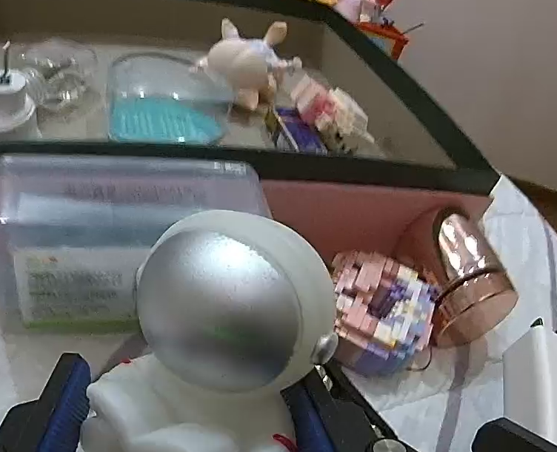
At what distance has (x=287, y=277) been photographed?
3.48 inches

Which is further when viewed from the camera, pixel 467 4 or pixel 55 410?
pixel 467 4

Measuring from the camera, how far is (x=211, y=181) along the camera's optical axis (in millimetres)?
141

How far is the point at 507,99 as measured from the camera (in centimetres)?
171.6

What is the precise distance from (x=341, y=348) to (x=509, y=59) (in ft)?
5.996

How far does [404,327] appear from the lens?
17.5 cm

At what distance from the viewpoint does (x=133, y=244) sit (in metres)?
0.123

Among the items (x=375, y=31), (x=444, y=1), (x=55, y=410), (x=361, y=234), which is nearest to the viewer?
(x=55, y=410)

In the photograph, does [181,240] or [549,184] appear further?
[549,184]

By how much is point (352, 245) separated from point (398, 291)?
0.109 feet

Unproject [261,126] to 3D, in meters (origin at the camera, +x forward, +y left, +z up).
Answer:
(0.270, 0.009, 0.060)

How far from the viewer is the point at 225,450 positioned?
93 mm

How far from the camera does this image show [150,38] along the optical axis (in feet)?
1.073

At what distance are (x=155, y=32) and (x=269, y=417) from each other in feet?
1.030

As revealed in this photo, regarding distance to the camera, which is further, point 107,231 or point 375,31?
point 375,31

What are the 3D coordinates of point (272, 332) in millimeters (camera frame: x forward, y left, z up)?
(86, 1, -20)

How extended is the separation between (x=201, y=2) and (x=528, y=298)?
312 millimetres

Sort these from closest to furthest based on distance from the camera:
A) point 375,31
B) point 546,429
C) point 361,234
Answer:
point 546,429 → point 361,234 → point 375,31

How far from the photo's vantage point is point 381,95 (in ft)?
1.002

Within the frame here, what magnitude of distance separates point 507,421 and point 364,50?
0.277 m

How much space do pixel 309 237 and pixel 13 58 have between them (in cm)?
23.4

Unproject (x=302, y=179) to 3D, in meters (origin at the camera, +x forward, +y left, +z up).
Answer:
(0.172, -0.009, 0.018)

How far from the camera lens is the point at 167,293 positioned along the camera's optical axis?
0.089 m
